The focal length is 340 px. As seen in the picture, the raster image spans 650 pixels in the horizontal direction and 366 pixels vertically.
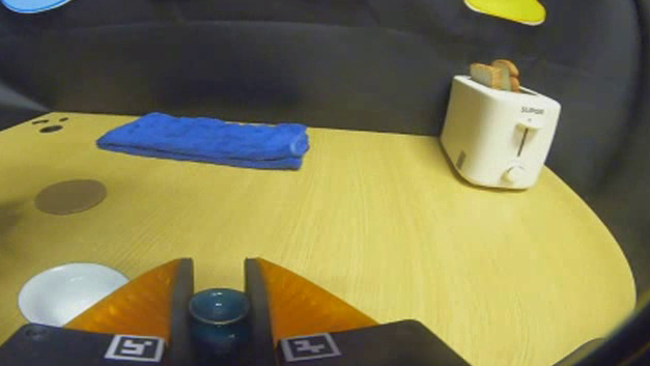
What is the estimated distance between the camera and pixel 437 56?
21.81 inches

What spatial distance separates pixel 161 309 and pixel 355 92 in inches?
22.86

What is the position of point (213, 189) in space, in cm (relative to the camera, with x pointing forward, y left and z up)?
(42.4, 14.8, -1.1)

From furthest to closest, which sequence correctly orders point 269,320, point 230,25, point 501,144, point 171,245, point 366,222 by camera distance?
point 230,25 > point 501,144 > point 366,222 > point 171,245 > point 269,320

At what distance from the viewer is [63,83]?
55.0 centimetres

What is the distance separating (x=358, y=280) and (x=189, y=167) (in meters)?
0.320

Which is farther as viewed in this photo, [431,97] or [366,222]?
[431,97]

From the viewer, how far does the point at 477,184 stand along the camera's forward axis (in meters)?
0.489

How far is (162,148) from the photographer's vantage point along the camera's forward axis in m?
0.490

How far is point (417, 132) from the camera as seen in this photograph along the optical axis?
2.196 feet

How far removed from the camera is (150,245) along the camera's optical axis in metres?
0.306

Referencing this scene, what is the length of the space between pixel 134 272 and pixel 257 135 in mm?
358

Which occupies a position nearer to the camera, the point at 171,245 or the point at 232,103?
the point at 171,245

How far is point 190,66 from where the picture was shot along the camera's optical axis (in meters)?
0.555

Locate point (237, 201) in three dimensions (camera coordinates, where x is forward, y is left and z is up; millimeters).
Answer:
(407, 108, -28)

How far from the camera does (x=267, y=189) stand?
442 mm

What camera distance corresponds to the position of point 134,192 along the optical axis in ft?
1.276

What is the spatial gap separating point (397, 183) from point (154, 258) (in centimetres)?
34.8

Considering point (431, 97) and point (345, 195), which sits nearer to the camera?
point (345, 195)

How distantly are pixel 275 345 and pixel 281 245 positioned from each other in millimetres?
264

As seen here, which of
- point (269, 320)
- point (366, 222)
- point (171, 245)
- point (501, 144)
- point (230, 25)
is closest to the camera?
point (269, 320)

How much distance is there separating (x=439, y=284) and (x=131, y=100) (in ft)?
2.243

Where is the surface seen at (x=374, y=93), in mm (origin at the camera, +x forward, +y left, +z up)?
(611, -102, 186)
